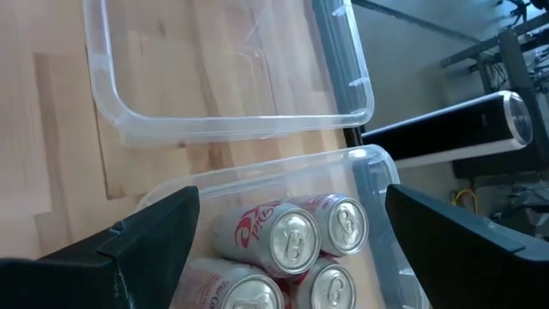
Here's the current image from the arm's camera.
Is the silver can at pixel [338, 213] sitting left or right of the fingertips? The silver can at pixel [338, 213]? right.
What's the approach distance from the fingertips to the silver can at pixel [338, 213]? I'd say 0.139m.
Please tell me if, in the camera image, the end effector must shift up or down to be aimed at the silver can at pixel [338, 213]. Down from the camera's view.
